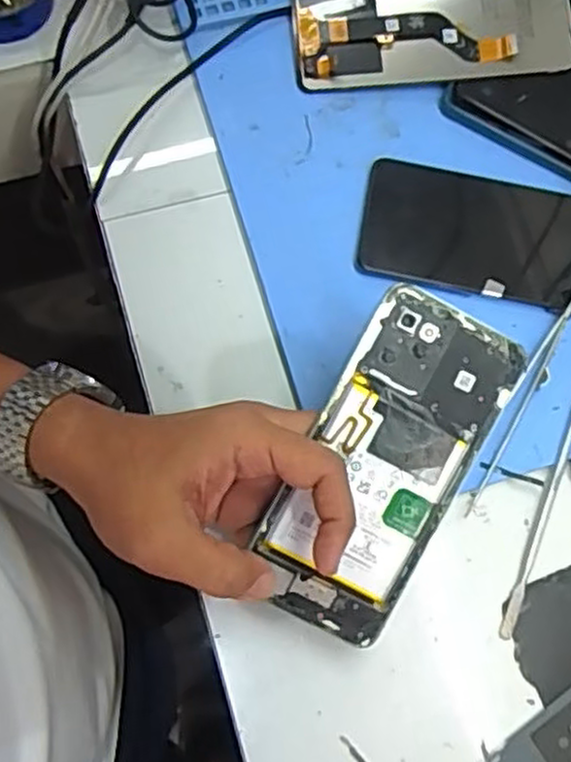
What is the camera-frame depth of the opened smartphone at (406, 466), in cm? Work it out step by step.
Edges: (466, 313), (297, 617)
Physical span across the line of sight ≈ 16.3 cm
Apparent span = √((466 - 297)² + (617 - 313)²) = 348 px
Focal length ≈ 740 px
Distance = focal length · physical span / apparent span = 740 · 16.3 / 348 = 34.7 cm
